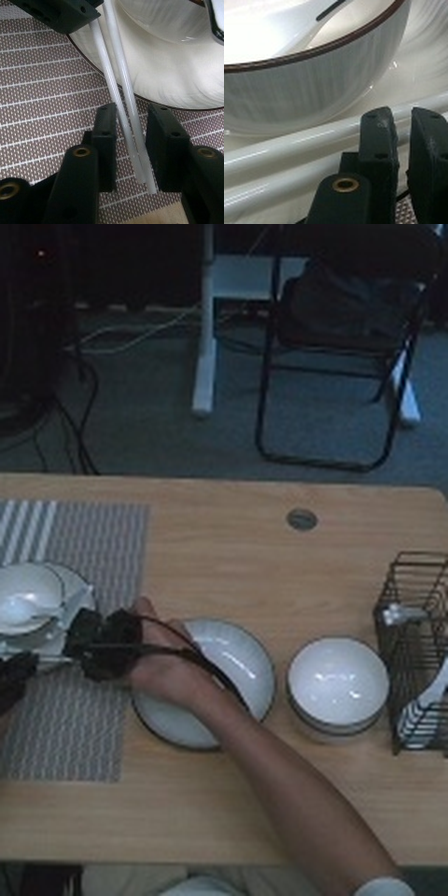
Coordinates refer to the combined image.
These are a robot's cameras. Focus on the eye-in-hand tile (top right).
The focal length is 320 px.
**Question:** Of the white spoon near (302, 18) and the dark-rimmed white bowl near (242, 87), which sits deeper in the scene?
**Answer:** The white spoon

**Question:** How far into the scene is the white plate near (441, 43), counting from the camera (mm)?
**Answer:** 163 mm

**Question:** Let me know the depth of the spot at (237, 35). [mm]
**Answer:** 148 mm

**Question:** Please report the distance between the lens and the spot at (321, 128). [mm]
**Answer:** 103 mm

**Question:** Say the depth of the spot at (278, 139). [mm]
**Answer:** 99 mm

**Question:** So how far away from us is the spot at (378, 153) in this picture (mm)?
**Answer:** 77 mm

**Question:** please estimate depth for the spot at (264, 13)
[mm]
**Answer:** 156 mm

